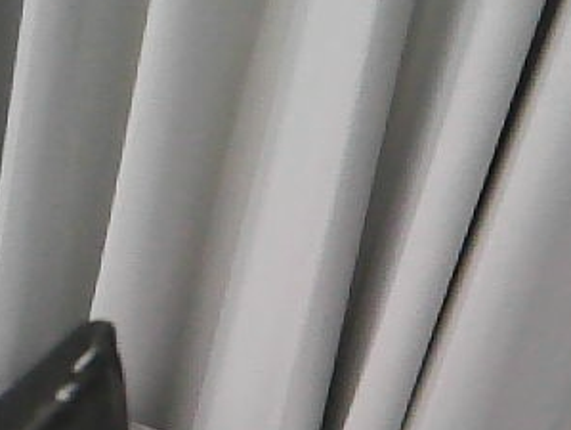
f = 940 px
From the lens, the spot at pixel x=361, y=354 is about 68 centimetres away.
Of the spot at pixel x=501, y=268 and the spot at pixel x=10, y=371, the one in front from the camera's view is the spot at pixel x=501, y=268.
Straight-line distance, the spot at pixel x=361, y=354 to the spot at pixel x=501, y=268: 12 centimetres.
The z-distance from the camera to the spot at pixel x=279, y=322 is 67 centimetres.
From the spot at pixel x=367, y=222 to the spot at pixel x=10, y=371 it is 31 centimetres.
Measured in 3D, the distance from the spot at pixel x=465, y=48 to the spot at pixel x=417, y=159 is 8 centimetres.
Seen from the camera, the spot at pixel x=417, y=159 lies at a depth of 64 centimetres.
